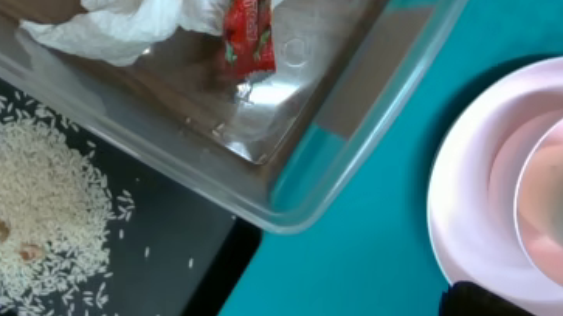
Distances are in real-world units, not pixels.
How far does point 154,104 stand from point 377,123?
144 millimetres

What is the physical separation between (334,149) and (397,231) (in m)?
0.125

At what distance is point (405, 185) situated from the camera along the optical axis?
0.361 metres

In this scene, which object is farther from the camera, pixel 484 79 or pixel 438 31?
pixel 484 79

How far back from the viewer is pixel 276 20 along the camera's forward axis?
1.065ft

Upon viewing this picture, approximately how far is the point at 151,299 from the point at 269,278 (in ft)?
0.272

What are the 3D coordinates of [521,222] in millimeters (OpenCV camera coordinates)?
(141, 38, 328)

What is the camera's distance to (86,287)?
33.5cm

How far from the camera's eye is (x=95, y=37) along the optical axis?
10.57 inches

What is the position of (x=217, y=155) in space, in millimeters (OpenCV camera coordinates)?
(-42, -2, 325)

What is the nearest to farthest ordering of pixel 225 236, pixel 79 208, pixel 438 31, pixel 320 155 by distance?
1. pixel 438 31
2. pixel 320 155
3. pixel 79 208
4. pixel 225 236

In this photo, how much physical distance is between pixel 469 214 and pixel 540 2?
0.486ft

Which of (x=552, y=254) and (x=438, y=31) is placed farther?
(x=552, y=254)

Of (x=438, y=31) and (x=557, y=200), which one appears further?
(x=557, y=200)

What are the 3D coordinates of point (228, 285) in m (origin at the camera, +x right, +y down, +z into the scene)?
(-0.037, 0.087, 0.351)

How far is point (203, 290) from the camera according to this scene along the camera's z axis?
351 millimetres

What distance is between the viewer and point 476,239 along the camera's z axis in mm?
368

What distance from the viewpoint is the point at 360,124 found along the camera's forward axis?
25.4 cm

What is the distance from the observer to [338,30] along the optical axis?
334mm

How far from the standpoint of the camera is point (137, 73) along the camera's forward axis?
311mm

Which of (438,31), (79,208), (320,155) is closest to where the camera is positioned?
(438,31)

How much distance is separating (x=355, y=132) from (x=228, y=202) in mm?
71

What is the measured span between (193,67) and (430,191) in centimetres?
17.2
